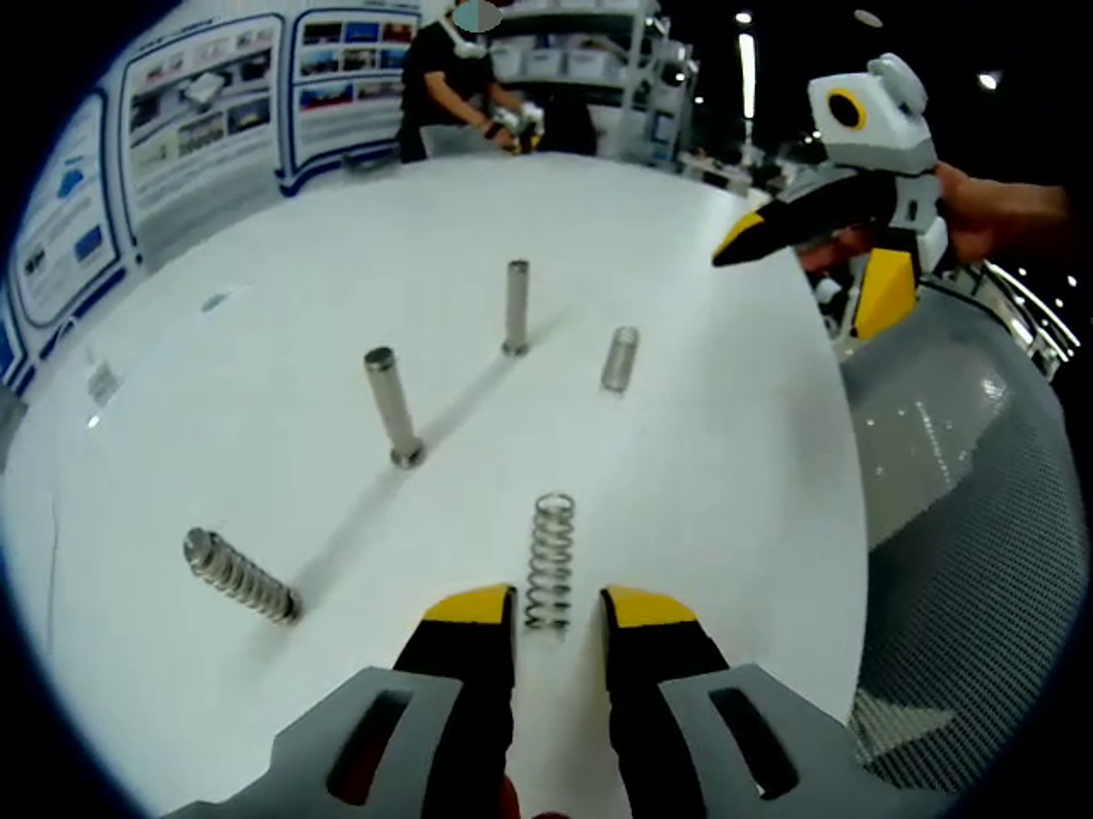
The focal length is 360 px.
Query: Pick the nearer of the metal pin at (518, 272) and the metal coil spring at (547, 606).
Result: the metal coil spring
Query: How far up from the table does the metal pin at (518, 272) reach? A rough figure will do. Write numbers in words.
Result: six centimetres
